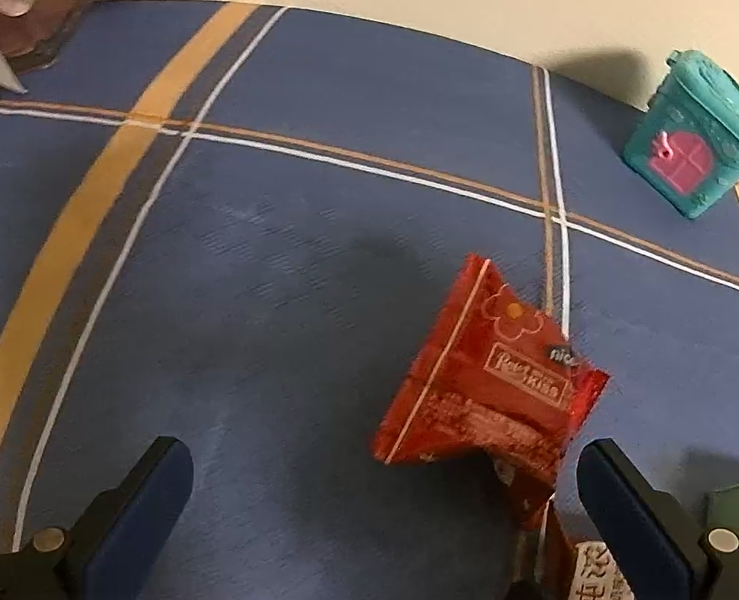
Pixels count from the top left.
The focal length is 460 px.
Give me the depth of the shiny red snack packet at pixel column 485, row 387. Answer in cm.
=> 13.5
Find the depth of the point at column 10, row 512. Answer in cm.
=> 12.7
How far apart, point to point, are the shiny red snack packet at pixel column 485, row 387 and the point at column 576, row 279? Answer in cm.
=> 11.0
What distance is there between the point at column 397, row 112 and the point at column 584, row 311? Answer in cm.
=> 14.9
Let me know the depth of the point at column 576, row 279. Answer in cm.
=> 21.4
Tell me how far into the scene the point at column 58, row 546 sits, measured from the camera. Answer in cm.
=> 6.1
